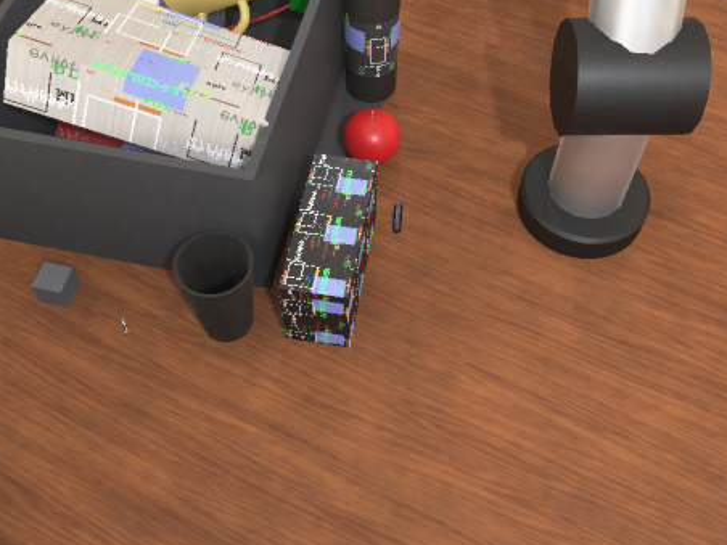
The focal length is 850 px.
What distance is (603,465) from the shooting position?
0.749m

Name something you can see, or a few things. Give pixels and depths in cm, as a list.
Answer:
- bottle [372,10]: 87.6 cm
- cube [55,283]: 81.5 cm
- cup [216,274]: 80.5 cm

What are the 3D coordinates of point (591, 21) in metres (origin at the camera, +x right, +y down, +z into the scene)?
(0.192, -0.212, 0.715)

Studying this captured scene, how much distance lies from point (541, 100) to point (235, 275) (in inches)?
16.95

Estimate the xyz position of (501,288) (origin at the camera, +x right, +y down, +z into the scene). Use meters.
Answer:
(0.138, 0.016, 0.849)

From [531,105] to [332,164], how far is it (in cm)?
29.8

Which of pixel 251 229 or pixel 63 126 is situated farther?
pixel 63 126

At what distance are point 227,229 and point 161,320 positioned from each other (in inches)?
4.92

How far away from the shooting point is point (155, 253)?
2.749 feet

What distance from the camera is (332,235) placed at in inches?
30.34

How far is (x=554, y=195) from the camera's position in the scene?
33.95 inches

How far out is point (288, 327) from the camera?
2.615ft

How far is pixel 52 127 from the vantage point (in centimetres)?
94.5

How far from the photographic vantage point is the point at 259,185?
0.730 meters

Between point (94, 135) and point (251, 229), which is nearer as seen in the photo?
point (251, 229)

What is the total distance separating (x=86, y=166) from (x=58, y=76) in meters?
0.078

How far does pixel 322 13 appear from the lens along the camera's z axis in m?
0.851
